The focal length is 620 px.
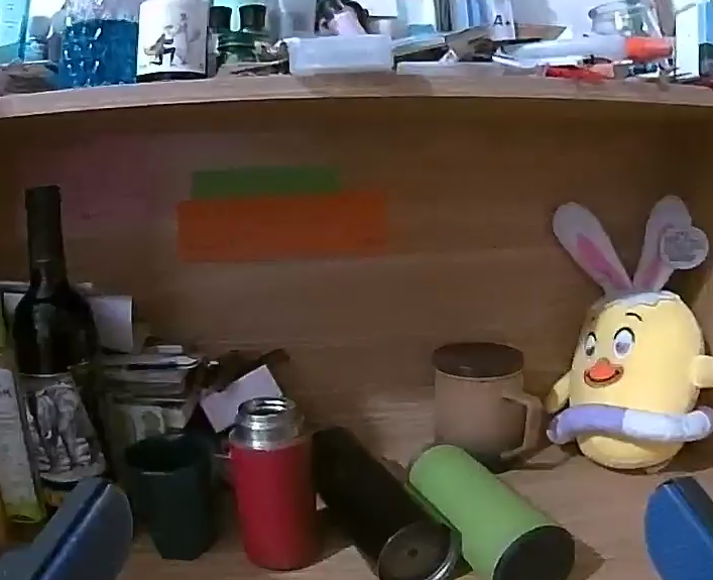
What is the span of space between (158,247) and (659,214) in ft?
1.733

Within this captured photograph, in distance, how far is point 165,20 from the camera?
39.5 cm

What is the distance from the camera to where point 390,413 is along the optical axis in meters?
0.661

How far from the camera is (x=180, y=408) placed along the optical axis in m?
0.519

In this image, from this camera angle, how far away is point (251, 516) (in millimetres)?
437

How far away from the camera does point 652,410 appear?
514 mm

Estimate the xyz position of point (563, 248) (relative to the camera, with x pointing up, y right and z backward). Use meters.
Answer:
(0.046, 0.223, -0.643)

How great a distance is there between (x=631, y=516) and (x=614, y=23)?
452 millimetres

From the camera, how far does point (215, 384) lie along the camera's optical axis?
55.5cm

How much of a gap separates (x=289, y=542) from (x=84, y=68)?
38.1 cm

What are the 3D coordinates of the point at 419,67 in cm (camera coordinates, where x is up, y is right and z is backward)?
(14.9, 4.0, -39.3)

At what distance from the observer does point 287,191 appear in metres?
0.610

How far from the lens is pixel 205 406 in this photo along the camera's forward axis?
1.824ft

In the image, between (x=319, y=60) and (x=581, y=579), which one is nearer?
(x=319, y=60)

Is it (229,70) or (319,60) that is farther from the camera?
(229,70)

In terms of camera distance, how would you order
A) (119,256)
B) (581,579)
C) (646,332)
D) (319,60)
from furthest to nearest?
(119,256)
(646,332)
(581,579)
(319,60)

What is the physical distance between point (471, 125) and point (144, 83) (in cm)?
35.5

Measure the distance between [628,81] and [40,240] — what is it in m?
0.450

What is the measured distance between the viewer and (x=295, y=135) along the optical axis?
601 millimetres

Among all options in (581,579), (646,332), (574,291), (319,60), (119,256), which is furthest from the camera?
(574,291)

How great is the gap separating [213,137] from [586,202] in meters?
0.401

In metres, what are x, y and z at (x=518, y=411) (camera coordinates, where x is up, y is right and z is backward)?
(-0.115, 0.154, -0.567)
